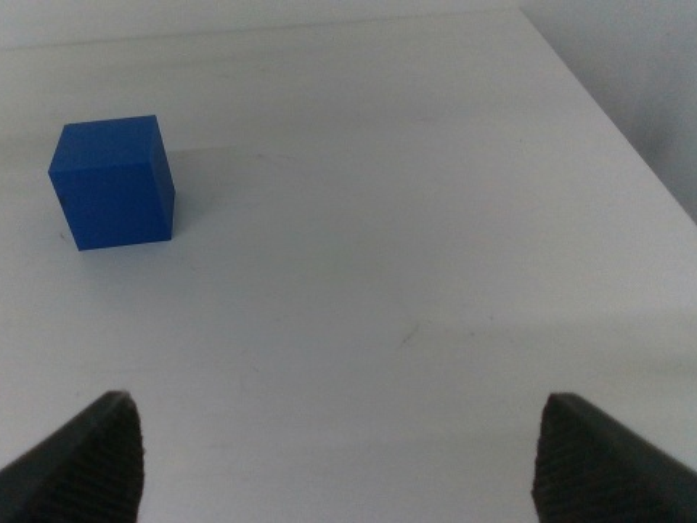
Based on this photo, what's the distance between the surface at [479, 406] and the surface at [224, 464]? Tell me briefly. Roughly 0.107 m in a straight line.
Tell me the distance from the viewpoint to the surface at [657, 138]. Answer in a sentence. The surface at [657, 138] sits about 0.648 m away.
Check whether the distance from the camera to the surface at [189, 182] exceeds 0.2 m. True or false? true
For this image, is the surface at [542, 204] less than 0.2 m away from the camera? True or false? false
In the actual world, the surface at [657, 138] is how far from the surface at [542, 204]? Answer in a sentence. It comes to 0.332 m.
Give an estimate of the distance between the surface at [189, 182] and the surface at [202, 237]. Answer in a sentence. It's about 0.058 m.
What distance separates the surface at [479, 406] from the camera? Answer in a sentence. The camera is 0.278 m from the surface at [479, 406].
